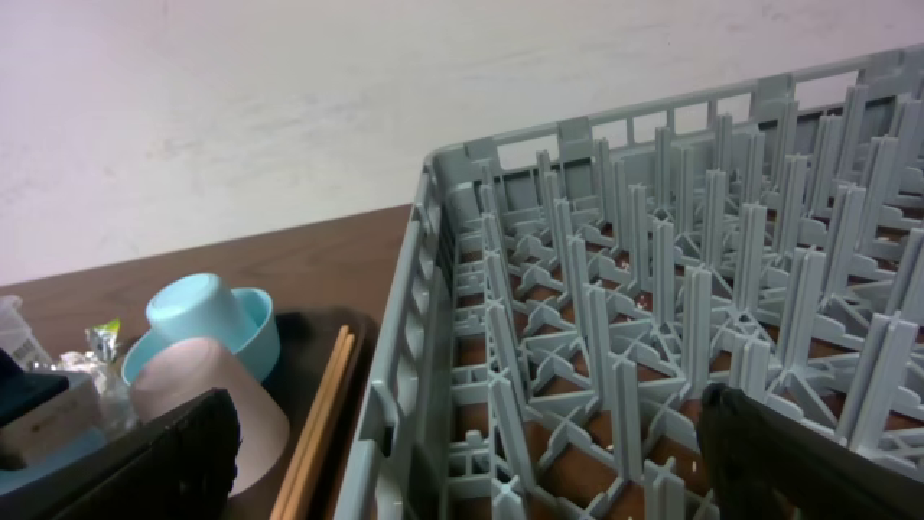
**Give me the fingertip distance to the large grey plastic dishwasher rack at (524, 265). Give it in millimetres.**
333 mm

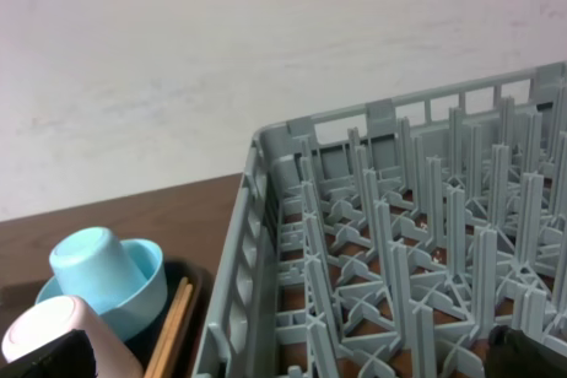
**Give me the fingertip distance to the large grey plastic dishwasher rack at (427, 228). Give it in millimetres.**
321 mm

